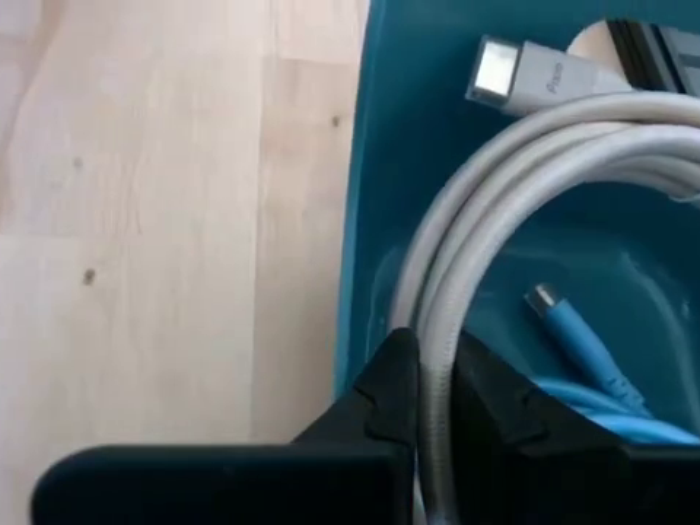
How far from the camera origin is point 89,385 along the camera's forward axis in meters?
0.143

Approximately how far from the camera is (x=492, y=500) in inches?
2.47

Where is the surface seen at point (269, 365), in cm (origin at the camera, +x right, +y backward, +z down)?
(-2.6, -15.3, 3.3)

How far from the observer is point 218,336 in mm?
154

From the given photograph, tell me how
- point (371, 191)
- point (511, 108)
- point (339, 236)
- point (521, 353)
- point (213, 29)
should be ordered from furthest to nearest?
point (213, 29)
point (339, 236)
point (521, 353)
point (371, 191)
point (511, 108)

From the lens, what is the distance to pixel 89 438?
0.136 metres

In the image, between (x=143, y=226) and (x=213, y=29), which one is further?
(x=213, y=29)

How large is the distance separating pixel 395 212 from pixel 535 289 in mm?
58

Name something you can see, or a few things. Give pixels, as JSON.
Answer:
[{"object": "light blue cable", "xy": [582, 350]}, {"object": "white USB cable", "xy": [594, 161]}]

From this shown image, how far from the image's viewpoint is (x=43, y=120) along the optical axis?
0.180m

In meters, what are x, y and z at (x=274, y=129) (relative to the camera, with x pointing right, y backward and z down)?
(-0.030, -0.194, -0.054)

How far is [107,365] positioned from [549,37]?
0.153 m

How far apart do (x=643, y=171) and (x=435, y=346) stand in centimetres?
6.1

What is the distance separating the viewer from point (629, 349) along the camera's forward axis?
0.157m

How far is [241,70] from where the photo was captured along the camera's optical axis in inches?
8.05

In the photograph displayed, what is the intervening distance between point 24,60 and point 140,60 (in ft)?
0.137

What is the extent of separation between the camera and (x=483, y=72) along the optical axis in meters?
0.108

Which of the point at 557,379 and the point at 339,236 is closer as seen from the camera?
the point at 557,379
